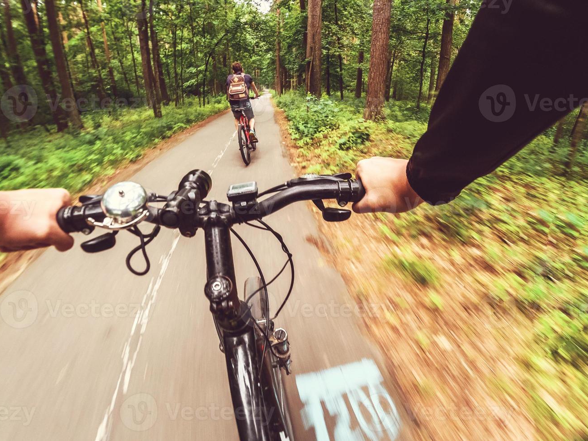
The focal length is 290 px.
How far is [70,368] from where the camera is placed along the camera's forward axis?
102 inches

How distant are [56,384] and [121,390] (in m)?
0.58

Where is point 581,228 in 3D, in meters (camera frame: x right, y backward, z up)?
(4.12, -4.25, -0.11)

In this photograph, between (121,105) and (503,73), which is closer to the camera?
(503,73)

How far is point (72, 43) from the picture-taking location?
17392 mm

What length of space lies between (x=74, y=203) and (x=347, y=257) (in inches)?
227

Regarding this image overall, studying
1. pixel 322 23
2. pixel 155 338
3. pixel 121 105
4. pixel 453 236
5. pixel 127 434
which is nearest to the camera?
pixel 127 434

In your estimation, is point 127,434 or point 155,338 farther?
point 155,338

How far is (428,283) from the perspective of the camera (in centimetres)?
340

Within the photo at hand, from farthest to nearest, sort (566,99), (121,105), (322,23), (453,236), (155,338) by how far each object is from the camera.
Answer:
(121,105) → (322,23) → (453,236) → (155,338) → (566,99)

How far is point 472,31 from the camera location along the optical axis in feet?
2.61

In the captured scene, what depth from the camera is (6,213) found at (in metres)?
1.09

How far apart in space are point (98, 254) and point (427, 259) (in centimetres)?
464

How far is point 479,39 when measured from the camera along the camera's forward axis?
771 millimetres

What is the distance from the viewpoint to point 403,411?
7.32 ft

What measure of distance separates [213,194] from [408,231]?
3893 millimetres

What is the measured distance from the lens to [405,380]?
245 cm

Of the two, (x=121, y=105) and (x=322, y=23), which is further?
(x=121, y=105)

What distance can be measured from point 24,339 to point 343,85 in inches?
1125

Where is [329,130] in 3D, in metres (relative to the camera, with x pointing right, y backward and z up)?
(1.14, -9.53, 2.92)

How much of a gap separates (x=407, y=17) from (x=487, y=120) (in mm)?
19743

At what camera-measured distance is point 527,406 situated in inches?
85.7

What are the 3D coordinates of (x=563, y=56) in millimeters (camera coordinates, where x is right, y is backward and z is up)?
(591, -651, 360)
